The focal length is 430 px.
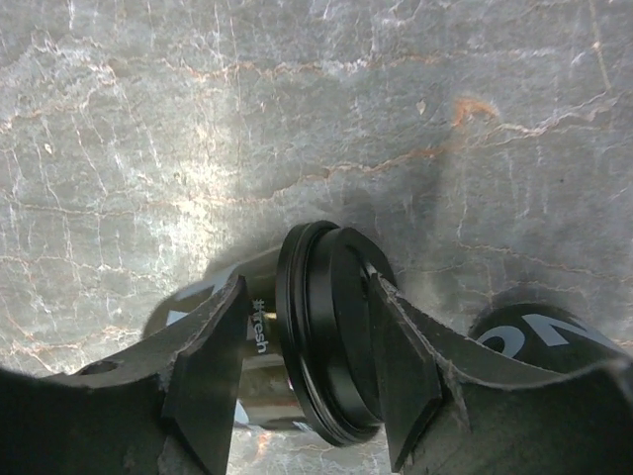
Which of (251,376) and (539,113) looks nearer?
(251,376)

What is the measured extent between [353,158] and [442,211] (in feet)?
0.161

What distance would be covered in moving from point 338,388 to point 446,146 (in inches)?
4.60

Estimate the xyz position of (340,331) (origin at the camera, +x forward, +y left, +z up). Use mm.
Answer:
(148, -8, -32)

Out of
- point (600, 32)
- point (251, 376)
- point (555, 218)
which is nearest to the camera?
point (251, 376)

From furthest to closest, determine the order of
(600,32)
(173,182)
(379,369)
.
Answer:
(173,182) > (600,32) > (379,369)

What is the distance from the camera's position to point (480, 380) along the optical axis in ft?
0.207

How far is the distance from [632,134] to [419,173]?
3.56 inches

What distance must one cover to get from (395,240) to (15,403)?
0.616 feet

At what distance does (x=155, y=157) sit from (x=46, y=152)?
62 mm

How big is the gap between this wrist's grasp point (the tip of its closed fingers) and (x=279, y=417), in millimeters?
51

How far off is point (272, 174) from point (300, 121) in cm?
2.9

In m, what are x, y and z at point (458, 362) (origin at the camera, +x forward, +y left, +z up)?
(0.078, -0.026, -0.023)

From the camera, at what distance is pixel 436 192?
0.202m

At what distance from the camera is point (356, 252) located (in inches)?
7.01

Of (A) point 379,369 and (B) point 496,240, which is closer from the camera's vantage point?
(A) point 379,369

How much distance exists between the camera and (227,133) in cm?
20.7

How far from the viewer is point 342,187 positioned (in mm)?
207

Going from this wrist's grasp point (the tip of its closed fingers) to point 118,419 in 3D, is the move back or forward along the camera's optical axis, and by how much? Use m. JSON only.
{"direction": "back", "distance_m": 0.101}

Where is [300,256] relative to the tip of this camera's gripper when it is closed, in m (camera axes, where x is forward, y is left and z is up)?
(0.008, 0.003, 0.010)

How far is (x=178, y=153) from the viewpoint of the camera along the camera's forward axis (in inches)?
8.40

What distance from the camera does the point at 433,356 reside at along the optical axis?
3.17 inches

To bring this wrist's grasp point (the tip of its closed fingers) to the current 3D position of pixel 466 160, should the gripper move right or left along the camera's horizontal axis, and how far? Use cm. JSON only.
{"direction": "right", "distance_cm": 7.2}

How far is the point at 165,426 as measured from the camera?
0.061m

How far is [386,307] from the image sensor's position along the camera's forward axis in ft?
0.371

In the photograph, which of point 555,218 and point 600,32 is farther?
point 555,218

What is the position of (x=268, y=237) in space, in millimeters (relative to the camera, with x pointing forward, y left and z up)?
(219, 25, 0)
